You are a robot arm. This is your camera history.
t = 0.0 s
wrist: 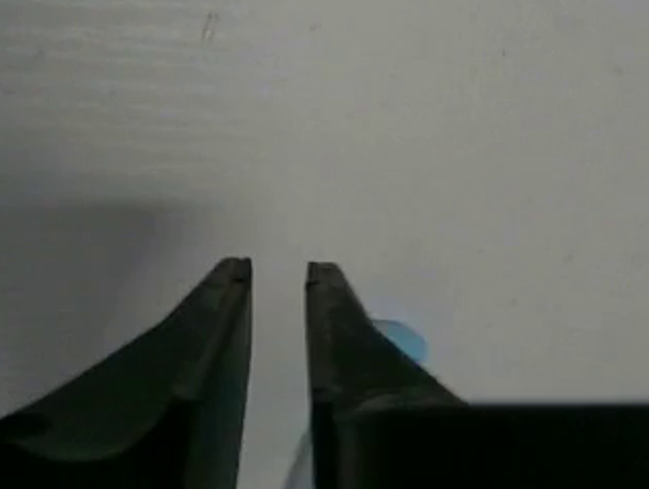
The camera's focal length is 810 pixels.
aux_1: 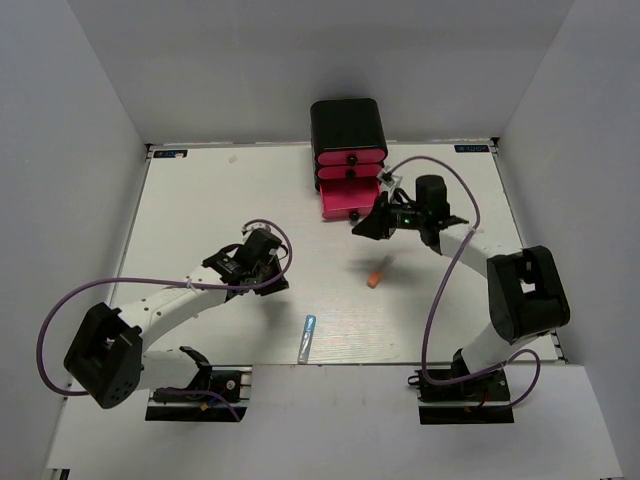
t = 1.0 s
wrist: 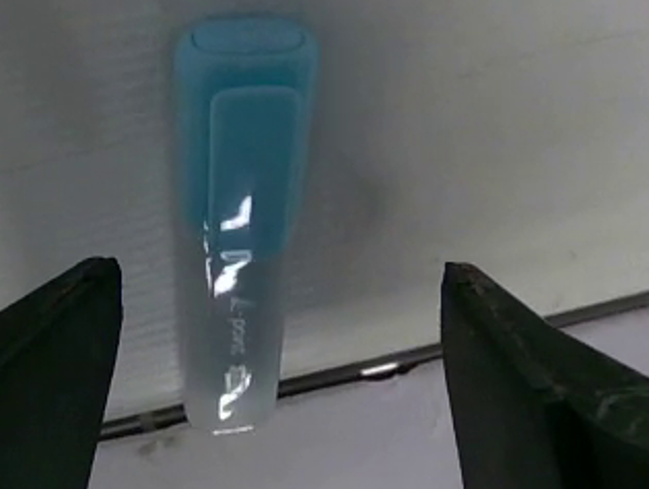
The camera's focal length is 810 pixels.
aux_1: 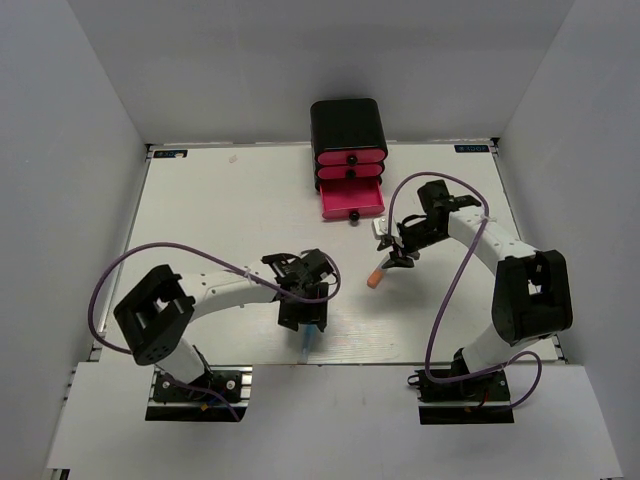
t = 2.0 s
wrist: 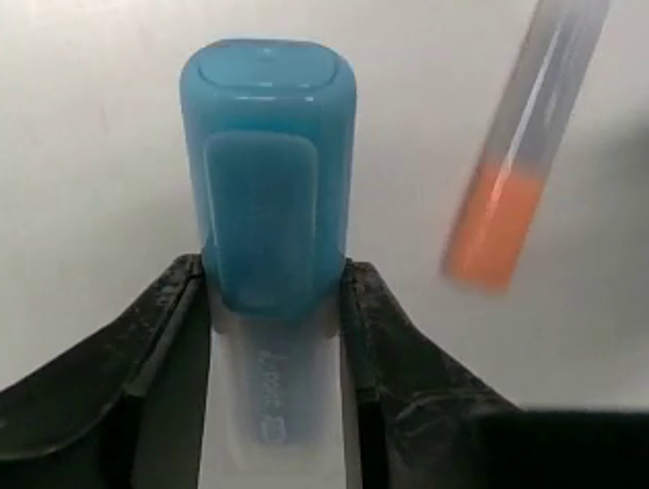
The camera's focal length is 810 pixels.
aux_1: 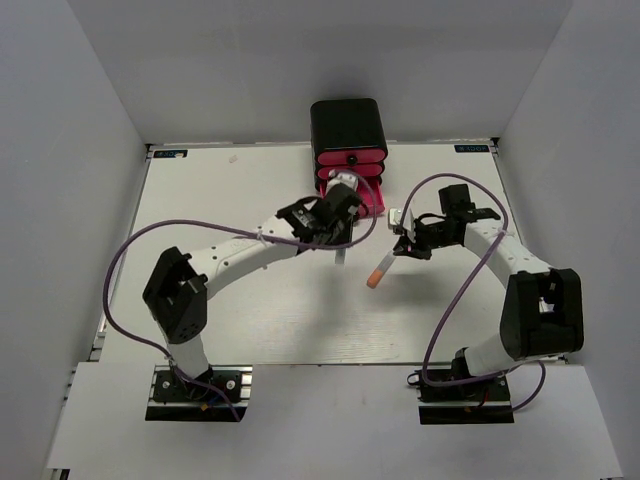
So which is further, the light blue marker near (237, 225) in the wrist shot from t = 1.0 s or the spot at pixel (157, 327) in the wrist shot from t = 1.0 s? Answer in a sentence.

Ranking the light blue marker near (237, 225) in the wrist shot from t = 1.0 s and the spot at pixel (157, 327) in the wrist shot from t = 1.0 s by depth, the farther comes out as the spot at pixel (157, 327) in the wrist shot from t = 1.0 s.

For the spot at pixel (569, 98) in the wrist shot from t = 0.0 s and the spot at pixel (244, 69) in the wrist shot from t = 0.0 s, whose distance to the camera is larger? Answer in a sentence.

Of the spot at pixel (569, 98) in the wrist shot from t = 0.0 s and the spot at pixel (244, 69) in the wrist shot from t = 0.0 s, the more distant from the viewpoint is the spot at pixel (569, 98) in the wrist shot from t = 0.0 s.

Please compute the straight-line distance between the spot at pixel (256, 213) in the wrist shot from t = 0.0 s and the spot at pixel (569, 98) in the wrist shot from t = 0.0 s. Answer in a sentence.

Measured in 3D, the distance from the spot at pixel (256, 213) in the wrist shot from t = 0.0 s to the spot at pixel (569, 98) in the wrist shot from t = 0.0 s is 98 millimetres.

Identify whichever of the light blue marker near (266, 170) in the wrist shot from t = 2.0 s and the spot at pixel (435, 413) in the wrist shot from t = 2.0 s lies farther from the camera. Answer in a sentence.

Of the light blue marker near (266, 170) in the wrist shot from t = 2.0 s and the spot at pixel (435, 413) in the wrist shot from t = 2.0 s, the more distant from the viewpoint is the light blue marker near (266, 170) in the wrist shot from t = 2.0 s.

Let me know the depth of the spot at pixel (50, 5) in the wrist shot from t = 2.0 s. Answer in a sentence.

The z-distance from the camera to the spot at pixel (50, 5) in the wrist shot from t = 2.0 s is 267 millimetres.

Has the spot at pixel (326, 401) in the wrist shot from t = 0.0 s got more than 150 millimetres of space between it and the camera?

No.

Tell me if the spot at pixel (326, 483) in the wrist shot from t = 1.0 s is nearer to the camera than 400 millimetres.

Yes.

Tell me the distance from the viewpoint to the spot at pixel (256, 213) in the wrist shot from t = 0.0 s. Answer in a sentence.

In camera coordinates, the spot at pixel (256, 213) in the wrist shot from t = 0.0 s has a depth of 212 millimetres.

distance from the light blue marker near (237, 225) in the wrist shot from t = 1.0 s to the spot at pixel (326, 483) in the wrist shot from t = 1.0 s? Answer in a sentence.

The light blue marker near (237, 225) in the wrist shot from t = 1.0 s and the spot at pixel (326, 483) in the wrist shot from t = 1.0 s sit about 141 millimetres from each other.

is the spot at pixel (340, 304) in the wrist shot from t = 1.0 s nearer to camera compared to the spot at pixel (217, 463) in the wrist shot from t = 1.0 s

Yes.

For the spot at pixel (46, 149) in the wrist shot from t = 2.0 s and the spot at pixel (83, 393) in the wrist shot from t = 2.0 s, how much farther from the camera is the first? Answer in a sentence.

The depth gap between the spot at pixel (83, 393) in the wrist shot from t = 2.0 s and the farther spot at pixel (46, 149) in the wrist shot from t = 2.0 s is 191 millimetres.

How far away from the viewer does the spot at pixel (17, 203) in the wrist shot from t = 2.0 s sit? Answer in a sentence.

Seen from the camera, the spot at pixel (17, 203) in the wrist shot from t = 2.0 s lies at a depth of 277 millimetres.

